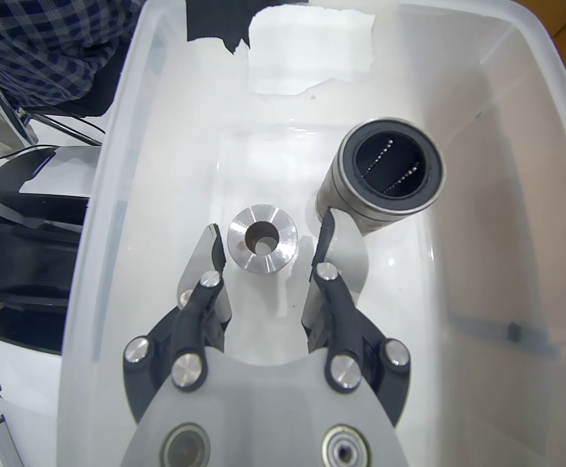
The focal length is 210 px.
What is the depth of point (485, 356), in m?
0.11
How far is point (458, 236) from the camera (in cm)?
13.2
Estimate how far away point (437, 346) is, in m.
0.14
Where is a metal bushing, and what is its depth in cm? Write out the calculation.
Location: (284, 242)
Edges: (227, 239), (297, 239)
Size in the image = 297 − 227 = 70 px
Real size ≈ 3.8 cm
Depth = focal length × real size / size in the image = 210 × 3.8 / 70 = 11.4 cm
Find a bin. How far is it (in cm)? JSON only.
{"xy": [486, 229], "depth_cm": 11.2}
